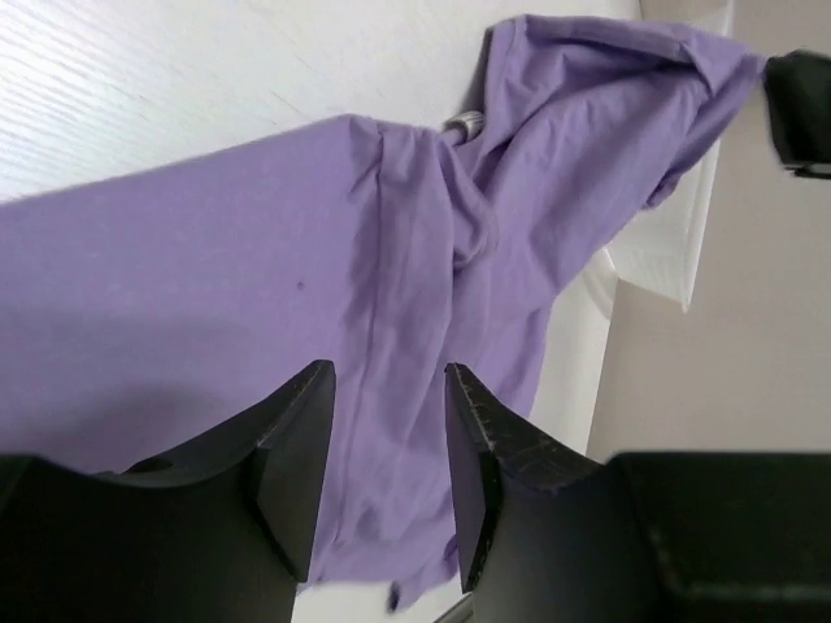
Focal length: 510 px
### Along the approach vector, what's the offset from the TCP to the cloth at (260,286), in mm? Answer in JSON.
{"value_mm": 52}

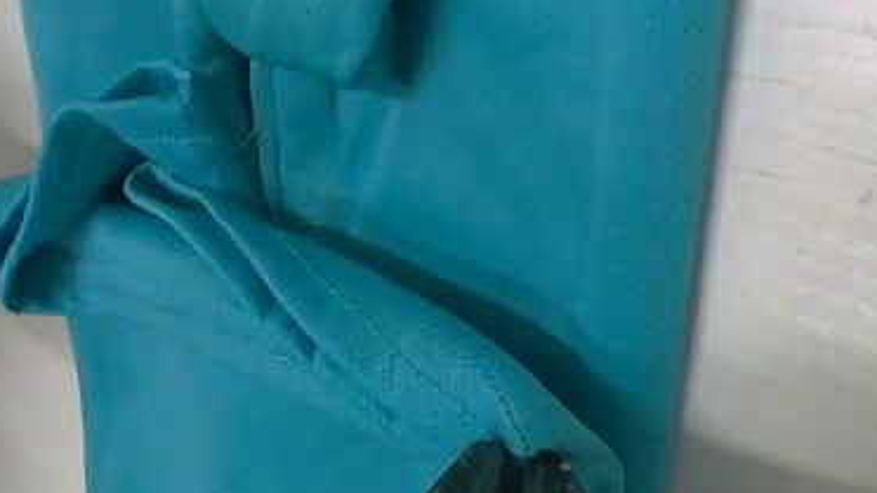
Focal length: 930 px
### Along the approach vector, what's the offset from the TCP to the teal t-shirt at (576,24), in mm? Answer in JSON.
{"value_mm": 59}

